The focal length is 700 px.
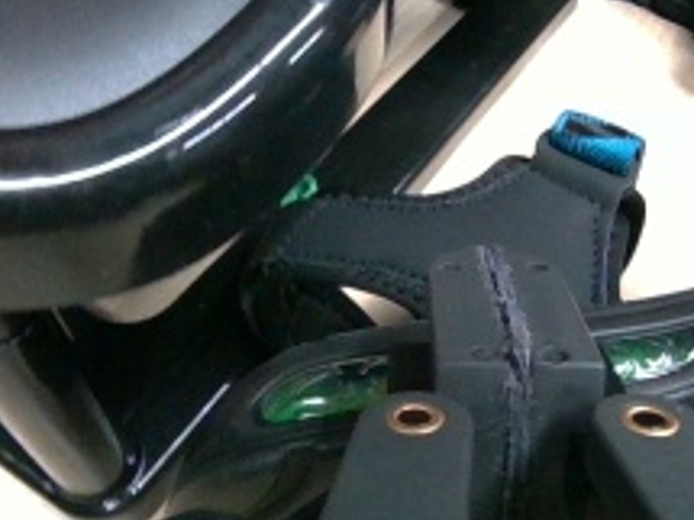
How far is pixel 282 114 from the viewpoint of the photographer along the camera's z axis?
96mm

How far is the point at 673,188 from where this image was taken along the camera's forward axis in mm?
232

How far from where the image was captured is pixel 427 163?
22.3 centimetres

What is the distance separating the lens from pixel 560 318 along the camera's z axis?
0.086m

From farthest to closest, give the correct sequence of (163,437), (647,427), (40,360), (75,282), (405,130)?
(405,130) → (163,437) → (40,360) → (75,282) → (647,427)

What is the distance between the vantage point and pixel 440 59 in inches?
9.80

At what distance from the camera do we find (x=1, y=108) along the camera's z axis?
94 mm

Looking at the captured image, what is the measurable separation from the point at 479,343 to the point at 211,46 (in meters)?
0.053

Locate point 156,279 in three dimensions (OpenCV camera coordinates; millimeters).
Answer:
(-25, 3, 99)

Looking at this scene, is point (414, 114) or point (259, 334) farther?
point (414, 114)

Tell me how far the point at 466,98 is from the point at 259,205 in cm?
15.5

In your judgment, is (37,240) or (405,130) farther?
(405,130)

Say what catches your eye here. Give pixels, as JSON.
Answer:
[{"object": "stitched dark strap", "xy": [469, 230]}]

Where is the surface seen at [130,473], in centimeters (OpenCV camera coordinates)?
(-4.7, 4.7, 16.0)

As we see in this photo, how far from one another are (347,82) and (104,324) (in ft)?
0.355

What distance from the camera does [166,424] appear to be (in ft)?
0.552

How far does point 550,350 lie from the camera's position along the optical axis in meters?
0.079

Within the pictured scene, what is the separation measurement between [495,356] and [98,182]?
51 mm
